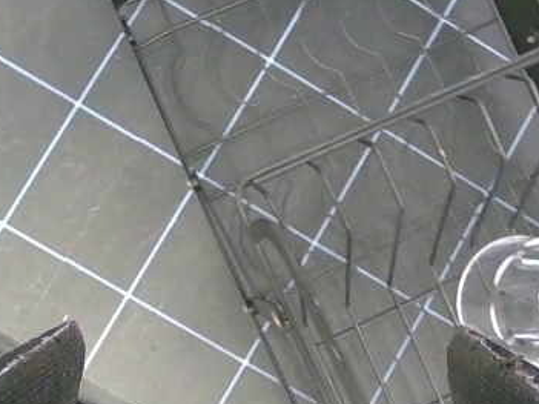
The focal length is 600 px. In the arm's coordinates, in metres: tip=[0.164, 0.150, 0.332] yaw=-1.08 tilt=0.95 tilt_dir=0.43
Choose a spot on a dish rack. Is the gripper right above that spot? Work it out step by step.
Dish rack: at (318, 34)
Going straight down, the gripper lands at: (235, 317)
Error right in the image: about 0.064 m
Error up in the image: about 0.228 m
Image right, in the arm's axes = (cos(yaw), sin(yaw)) = (cos(-1.08), sin(-1.08)) = (0.471, -0.882)
Image up, in the arm's axes = (-sin(yaw), cos(yaw)) = (0.882, 0.471)
Move = error right * image right + error up * image up = 0.064 * (0.471, -0.882) + 0.228 * (0.882, 0.471) = (0.231, 0.051) m
Target = tip + move = (0.164, 0.150) + (0.231, 0.051) = (0.395, 0.201) m
Distance to move = sqrt(0.231^2 + 0.051^2) = 0.237 m
Lined up (within 0.02 m)? 0.237 >= 0.02, so no
